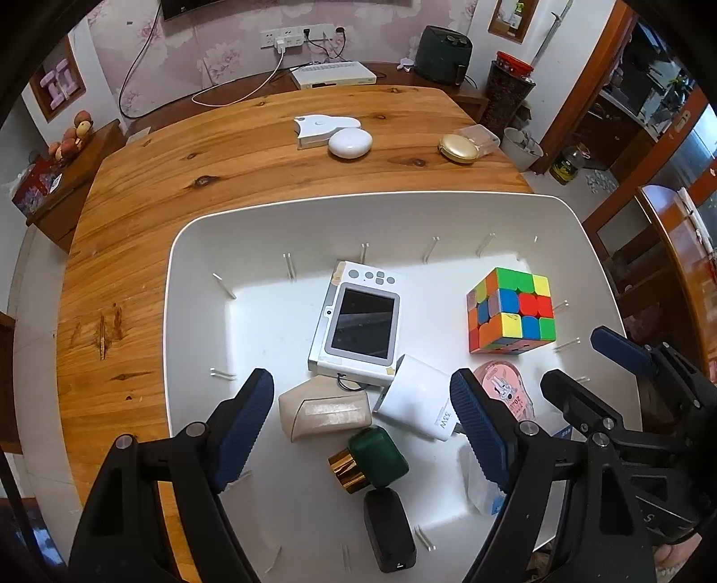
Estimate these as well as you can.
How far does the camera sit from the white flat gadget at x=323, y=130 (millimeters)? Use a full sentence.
From the viewpoint of this photo, the white flat gadget at x=323, y=130 is 278 millimetres away.
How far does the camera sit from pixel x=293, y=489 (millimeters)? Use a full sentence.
From the viewpoint of this photo, pixel x=293, y=489 is 161 millimetres away.
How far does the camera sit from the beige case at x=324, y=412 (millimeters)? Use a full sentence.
From the viewpoint of this photo, the beige case at x=324, y=412 is 164 millimetres away.
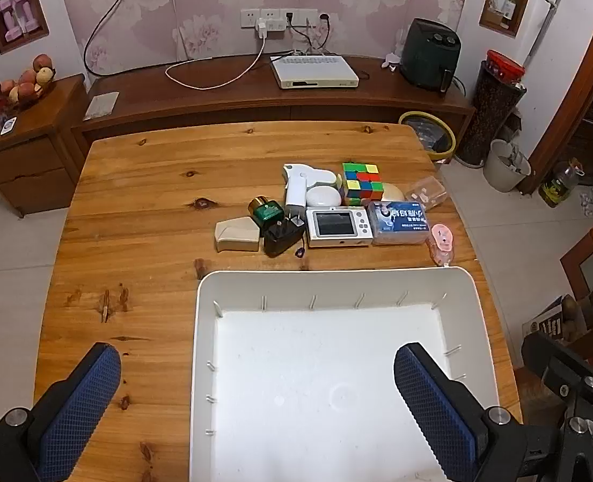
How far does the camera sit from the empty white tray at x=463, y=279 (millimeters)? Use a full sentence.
From the viewpoint of this photo, the empty white tray at x=463, y=279 is 358 millimetres away.
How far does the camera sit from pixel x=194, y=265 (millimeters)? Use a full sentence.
From the viewpoint of this photo, pixel x=194, y=265 is 415 millimetres away.
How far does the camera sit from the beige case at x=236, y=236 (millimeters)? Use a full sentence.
From the viewpoint of this photo, the beige case at x=236, y=236 is 417 millimetres away.
